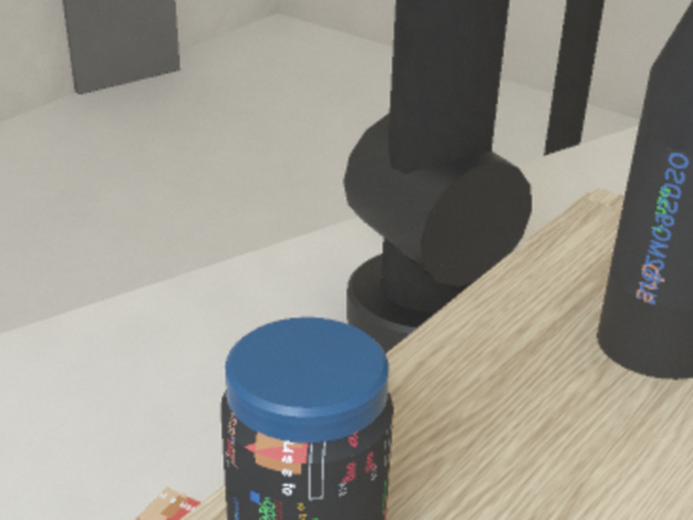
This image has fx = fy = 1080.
Measured from the camera, the jar at pixel [307, 462] is 35 centimeters away.
Measured from the camera, the spot at pixel [260, 280] is 100 centimeters away.
Measured from the camera, the spot at pixel [355, 239] is 107 centimeters away.
Measured from the camera, the spot at pixel [614, 199] is 68 centimeters away.
Measured from the camera, the spot at pixel [389, 335] is 89 centimeters away.
Measured from the camera, the spot at pixel [555, 505] is 45 centimeters away.
